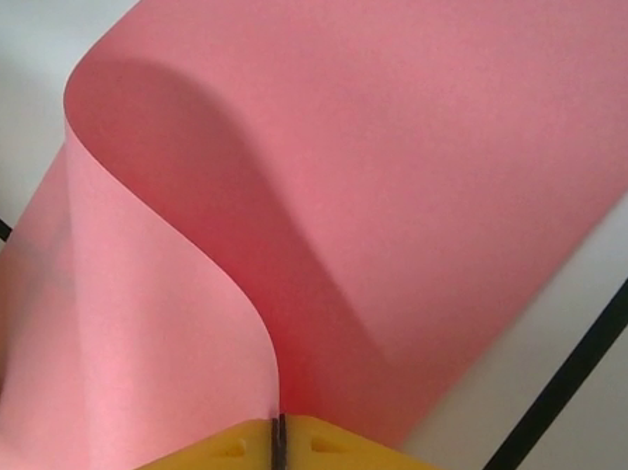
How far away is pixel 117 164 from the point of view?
11.4 centimetres

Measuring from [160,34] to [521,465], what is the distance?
0.347ft

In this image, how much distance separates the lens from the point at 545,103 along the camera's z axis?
3.65 inches

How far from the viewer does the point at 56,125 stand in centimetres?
12.3

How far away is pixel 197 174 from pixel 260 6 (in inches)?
1.38

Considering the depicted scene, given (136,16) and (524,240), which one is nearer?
(524,240)

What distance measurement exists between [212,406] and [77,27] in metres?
0.088

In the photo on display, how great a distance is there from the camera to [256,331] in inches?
4.10

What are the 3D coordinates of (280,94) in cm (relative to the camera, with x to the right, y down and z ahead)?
(-0.7, -2.7, 10.6)

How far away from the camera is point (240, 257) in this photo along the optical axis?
0.107 meters

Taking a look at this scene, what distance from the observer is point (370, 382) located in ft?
0.328

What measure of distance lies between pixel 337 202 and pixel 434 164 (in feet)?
0.059

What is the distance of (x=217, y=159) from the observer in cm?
10.8

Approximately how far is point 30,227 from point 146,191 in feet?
0.117

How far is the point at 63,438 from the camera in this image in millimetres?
121

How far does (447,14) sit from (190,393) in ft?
0.275

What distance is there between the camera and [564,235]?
0.092m

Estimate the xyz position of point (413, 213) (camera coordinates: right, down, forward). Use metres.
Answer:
(0.017, -0.004, 0.098)

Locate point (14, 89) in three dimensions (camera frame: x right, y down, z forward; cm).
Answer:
(-7.1, -3.5, 12.7)

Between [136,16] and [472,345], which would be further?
[136,16]
